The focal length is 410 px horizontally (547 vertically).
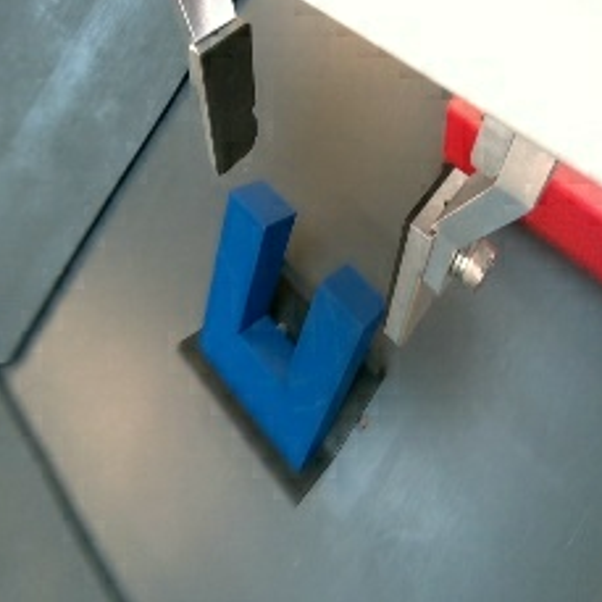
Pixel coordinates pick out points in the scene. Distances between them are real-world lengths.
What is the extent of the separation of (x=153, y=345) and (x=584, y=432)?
12.29 inches

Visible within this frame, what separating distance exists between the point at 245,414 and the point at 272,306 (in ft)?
0.196

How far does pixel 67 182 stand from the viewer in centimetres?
35.5

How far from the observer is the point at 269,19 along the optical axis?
366 millimetres

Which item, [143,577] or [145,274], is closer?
[143,577]

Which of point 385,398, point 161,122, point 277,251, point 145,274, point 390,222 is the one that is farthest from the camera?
point 161,122

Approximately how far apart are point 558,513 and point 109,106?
41.0 cm

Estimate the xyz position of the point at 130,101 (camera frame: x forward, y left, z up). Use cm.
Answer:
(36.0, 15.2, 13.3)

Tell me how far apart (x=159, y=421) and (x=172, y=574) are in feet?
0.285

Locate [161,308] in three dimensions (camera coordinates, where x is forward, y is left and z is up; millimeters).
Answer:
(344, 118, -5)

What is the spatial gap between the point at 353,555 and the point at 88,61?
1.190 ft

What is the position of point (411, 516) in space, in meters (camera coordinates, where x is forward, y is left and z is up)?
(0.271, -0.073, -0.107)

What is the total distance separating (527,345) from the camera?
27.2 cm

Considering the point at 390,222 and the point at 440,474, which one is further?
the point at 390,222

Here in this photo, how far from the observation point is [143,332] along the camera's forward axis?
344 mm

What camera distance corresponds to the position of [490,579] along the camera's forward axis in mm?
254

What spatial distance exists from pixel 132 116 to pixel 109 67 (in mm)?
35

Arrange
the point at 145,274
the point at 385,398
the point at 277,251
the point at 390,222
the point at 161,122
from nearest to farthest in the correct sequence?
the point at 277,251 → the point at 385,398 → the point at 390,222 → the point at 145,274 → the point at 161,122

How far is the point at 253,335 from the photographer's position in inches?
10.62

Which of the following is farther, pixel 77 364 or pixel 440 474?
pixel 77 364

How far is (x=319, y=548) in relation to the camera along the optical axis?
0.281 m

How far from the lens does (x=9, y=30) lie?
12.66 inches

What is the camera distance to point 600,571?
0.242 metres
